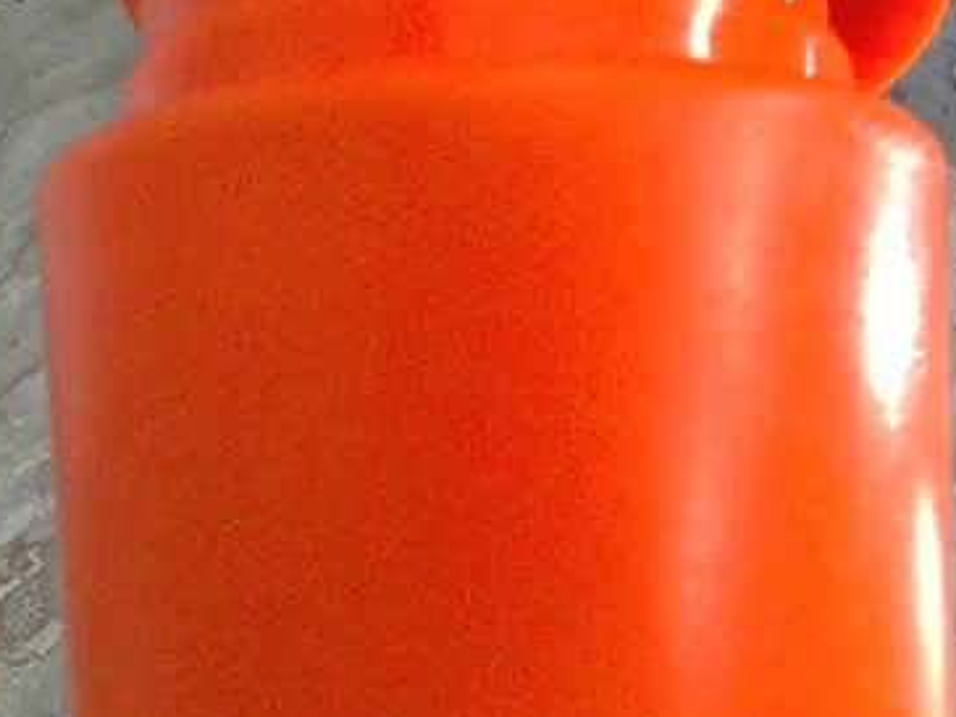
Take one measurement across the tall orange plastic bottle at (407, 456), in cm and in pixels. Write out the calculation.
True size ≈ 5.0 cm
Opposite edges: (56, 456), (949, 456)
Size in the image = 949 - 56 = 893 px
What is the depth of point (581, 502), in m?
0.048
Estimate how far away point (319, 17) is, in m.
0.050
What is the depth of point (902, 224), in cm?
5.5
